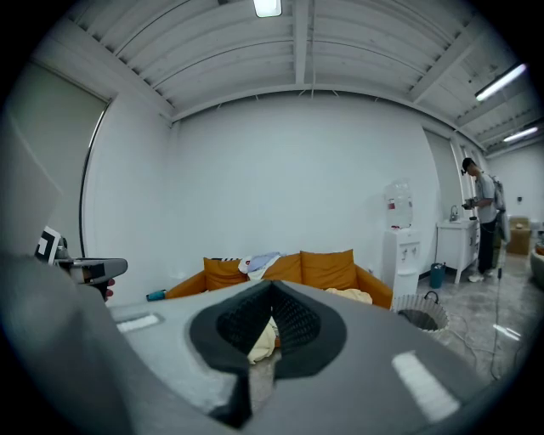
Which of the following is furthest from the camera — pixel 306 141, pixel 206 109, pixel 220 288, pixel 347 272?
pixel 206 109

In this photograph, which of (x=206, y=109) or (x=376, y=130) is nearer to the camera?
(x=376, y=130)

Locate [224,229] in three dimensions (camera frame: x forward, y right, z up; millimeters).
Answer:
(1428, -564, -155)

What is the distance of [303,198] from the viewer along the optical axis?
4.358 ft

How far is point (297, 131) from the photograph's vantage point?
4.399ft

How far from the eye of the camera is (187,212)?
1491mm

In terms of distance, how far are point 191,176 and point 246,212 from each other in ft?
3.079

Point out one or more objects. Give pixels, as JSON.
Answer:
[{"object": "person", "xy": [482, 222]}]

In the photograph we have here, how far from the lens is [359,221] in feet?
4.094

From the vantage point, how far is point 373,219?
1.226 metres

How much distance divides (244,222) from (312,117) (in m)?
1.521

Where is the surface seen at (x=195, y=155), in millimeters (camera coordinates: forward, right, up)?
(1496, -1055, 826)

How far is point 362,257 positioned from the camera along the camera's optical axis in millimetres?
1234

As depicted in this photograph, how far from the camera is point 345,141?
1.270 meters

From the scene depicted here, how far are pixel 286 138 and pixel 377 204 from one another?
4.235 ft

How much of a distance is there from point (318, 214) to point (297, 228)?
0.264m

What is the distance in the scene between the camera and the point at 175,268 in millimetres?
1487

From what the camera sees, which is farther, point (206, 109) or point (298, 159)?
point (206, 109)
